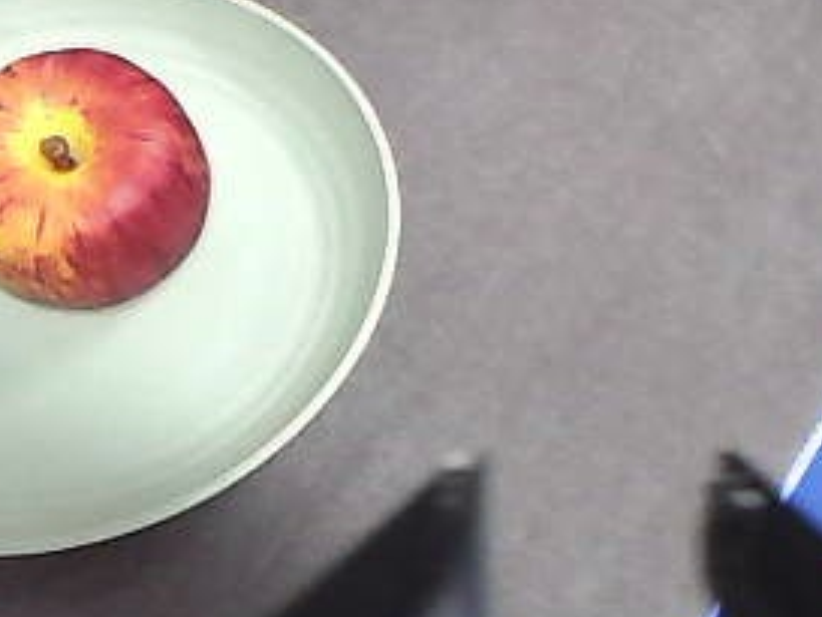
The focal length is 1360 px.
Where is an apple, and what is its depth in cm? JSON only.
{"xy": [70, 164], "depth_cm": 37.8}
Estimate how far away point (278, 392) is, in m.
0.401
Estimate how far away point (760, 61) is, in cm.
48.9
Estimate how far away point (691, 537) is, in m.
0.398
